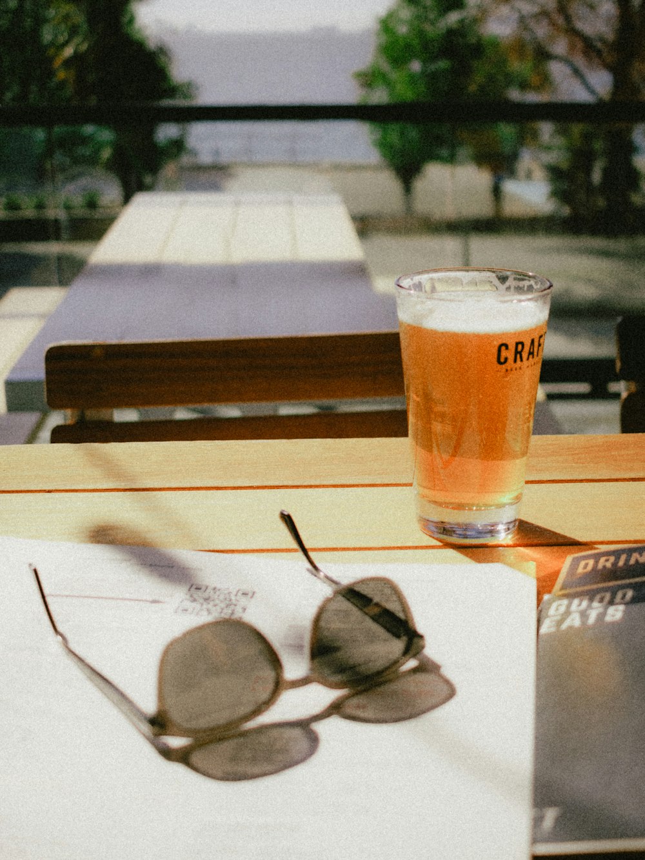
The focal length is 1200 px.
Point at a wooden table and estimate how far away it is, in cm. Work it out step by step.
Position in the image: (211, 278)
Opposite edges: (9, 374), (360, 247)
Size in the image = √((360 − 9)² + (374 − 247)²) = 373 px
Physical size ≈ 67.4 cm
Depth = focal length × physical size ÷ size in the image = 1200 × 67.4 ÷ 373 = 216.8 cm
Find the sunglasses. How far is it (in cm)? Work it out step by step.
Position in the image: (255, 679)
Opposite edges: (124, 710), (423, 645)
Size in the image = √((423 − 124)² + (710 − 645)²) = 306 px
Physical size ≈ 13.4 cm
Depth = focal length × physical size ÷ size in the image = 1200 × 13.4 ÷ 306 = 52.5 cm
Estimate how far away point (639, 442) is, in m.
0.79
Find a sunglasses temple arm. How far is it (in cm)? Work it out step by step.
Position in the image: (105, 683)
Opposite edges: (29, 566), (167, 757)
Size in the image = √((167 − 29)² + (757 − 566)²) = 236 px
Physical size ≈ 10.1 cm
Depth = focal length × physical size ÷ size in the image = 1200 × 10.1 ÷ 236 = 51.4 cm
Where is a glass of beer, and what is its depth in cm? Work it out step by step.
Position in the image: (471, 395)
Opposite edges: (468, 542), (473, 268)
Size in the image = √((473 − 468)² + (542 − 268)²) = 274 px
Physical size ≈ 14.3 cm
Depth = focal length × physical size ÷ size in the image = 1200 × 14.3 ÷ 274 = 62.6 cm
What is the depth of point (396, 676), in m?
0.53
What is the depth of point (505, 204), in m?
3.12
